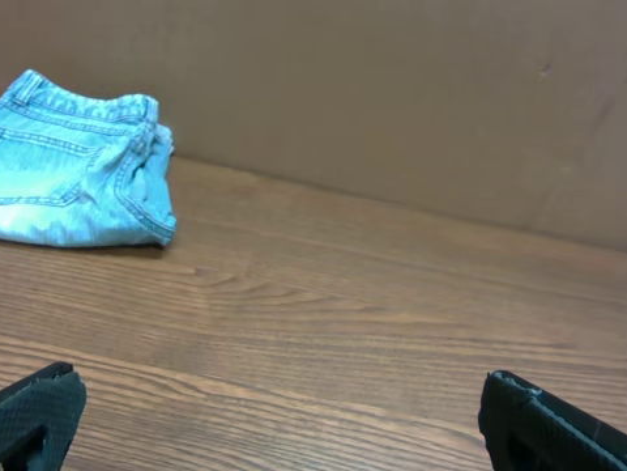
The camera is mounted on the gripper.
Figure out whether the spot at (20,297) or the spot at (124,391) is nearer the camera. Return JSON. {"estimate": "spot at (124,391)"}
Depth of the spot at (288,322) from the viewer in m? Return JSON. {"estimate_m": 0.359}
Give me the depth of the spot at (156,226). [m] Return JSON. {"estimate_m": 0.370}
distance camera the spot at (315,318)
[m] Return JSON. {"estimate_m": 0.373}
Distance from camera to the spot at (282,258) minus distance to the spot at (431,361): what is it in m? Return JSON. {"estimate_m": 0.081}
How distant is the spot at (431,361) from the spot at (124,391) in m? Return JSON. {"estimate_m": 0.240}
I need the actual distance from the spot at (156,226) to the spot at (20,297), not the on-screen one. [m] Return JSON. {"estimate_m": 0.119}
